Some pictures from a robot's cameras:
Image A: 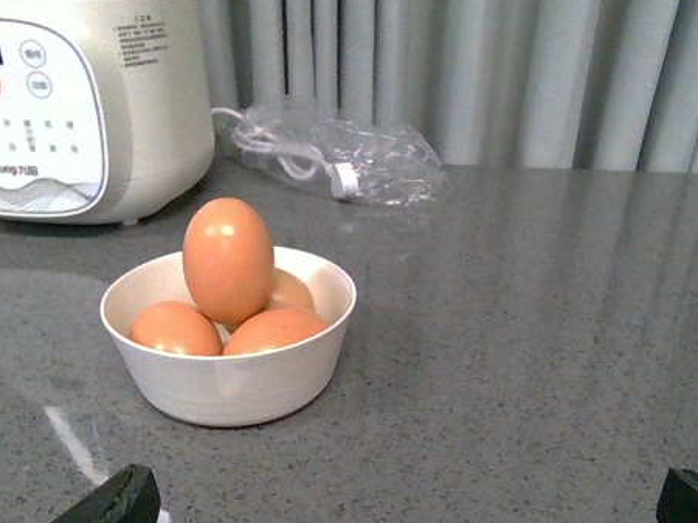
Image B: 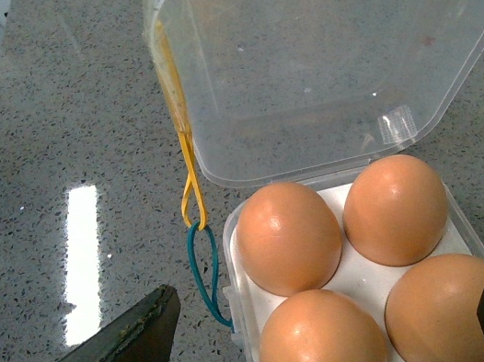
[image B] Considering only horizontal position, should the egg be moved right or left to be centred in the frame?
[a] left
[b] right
a
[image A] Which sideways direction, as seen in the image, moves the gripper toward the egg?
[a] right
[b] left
b
